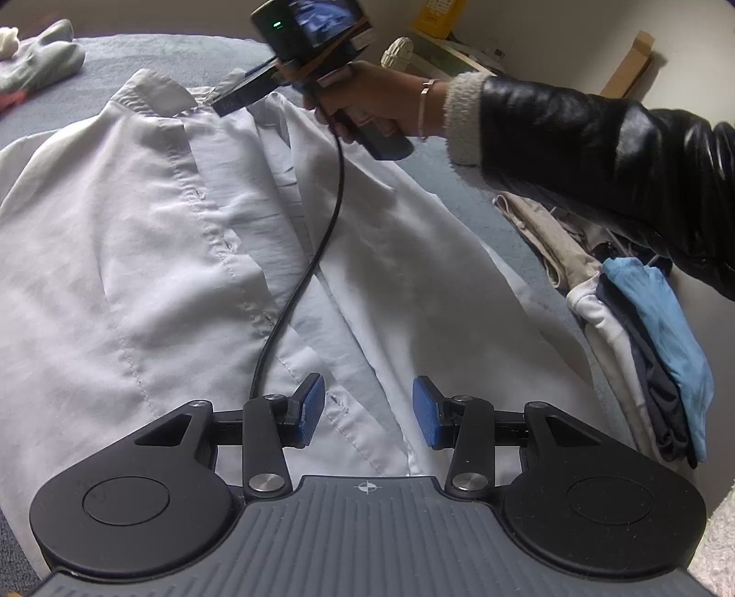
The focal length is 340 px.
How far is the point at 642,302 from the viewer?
12.62 inches

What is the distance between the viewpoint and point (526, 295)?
31.6cm

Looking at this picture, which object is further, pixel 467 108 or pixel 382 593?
pixel 467 108

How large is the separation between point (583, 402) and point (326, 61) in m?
0.352

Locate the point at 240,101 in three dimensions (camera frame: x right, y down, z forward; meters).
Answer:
(-0.114, -0.175, 0.246)

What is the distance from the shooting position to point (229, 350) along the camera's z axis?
0.599 ft

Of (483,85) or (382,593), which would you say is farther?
(483,85)

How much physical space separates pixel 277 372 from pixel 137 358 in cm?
8.2

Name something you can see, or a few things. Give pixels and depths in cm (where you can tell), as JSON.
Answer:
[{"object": "white button-up shirt", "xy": [137, 252], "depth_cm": 18.7}, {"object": "black cable", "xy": [322, 239]}]

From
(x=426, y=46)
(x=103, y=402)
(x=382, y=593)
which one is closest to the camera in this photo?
(x=382, y=593)

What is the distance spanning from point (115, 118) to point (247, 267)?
0.238 m

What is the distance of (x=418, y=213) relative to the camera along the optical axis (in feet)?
1.052

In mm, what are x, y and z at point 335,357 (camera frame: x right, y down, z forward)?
(-23, 35, 212)

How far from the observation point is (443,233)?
313 mm

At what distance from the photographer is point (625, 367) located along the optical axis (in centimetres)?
33.9

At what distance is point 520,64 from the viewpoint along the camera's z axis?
1312 millimetres

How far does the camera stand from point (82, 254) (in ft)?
0.534

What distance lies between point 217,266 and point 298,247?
0.068 m
